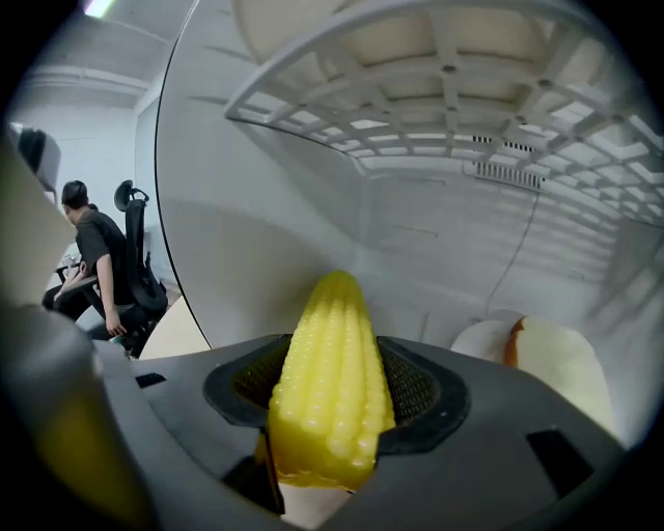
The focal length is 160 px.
Query: Say the depth of pixel (459, 247). A rough figure will do. Don't use digits.
Result: fourteen centimetres
Query: Judging from the image, how far is pixel (459, 247) from pixel (355, 165)? A rough figure will do. Don't use digits.
Result: fifteen centimetres
Query: Which of pixel (420, 238) or pixel (372, 242) is the shorter distance from the camera?
Result: pixel (420, 238)
Query: Is pixel (346, 252) less than 8 centimetres out from the lens?
Result: no
Query: What is the distance between the camera and pixel (346, 189)? A rough figure will do. Don't use digits.
Result: sixteen centimetres
Query: Quick one: depth of pixel (355, 165)? A rough figure will do. Don't use digits.
Result: sixteen centimetres
Query: What distance is pixel (225, 215) from the camera at? A rough figure will do. Don't use digits.
Result: eight centimetres
Query: Length of the straight line joining pixel (346, 189) and pixel (346, 252)? A rough figure will do. Don't use digits.
Result: seven centimetres
